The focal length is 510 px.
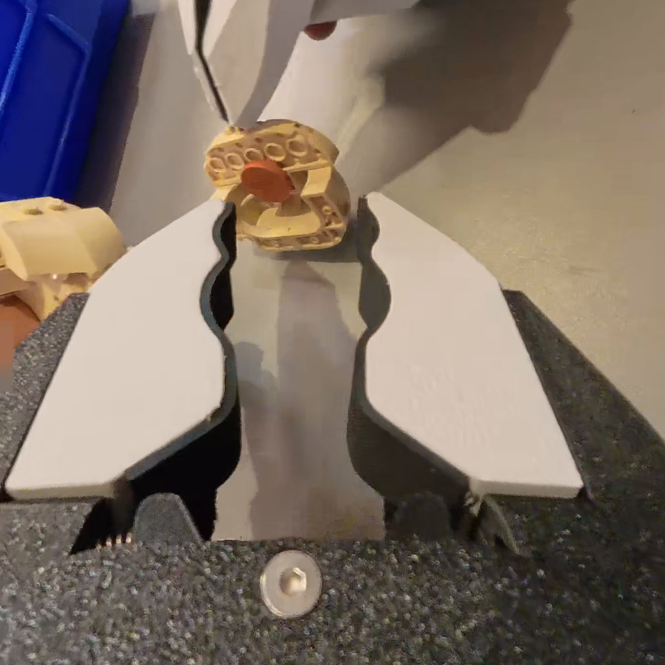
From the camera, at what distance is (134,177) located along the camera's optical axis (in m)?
0.208

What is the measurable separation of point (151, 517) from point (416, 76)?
154 mm

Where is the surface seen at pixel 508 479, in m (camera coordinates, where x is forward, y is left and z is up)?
(0.069, -0.021, -0.017)

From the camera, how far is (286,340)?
0.168 metres

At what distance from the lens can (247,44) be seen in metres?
0.108

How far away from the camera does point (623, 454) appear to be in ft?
0.239

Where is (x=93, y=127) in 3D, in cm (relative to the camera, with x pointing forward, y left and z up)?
(22.4, 11.7, 10.1)

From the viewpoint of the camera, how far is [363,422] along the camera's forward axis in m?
0.077

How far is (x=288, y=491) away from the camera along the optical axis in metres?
0.161

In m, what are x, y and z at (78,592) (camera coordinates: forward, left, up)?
(0.053, 0.025, -0.024)

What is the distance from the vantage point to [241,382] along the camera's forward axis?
0.566ft

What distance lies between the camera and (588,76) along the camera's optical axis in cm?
13.9

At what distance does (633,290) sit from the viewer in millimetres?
131
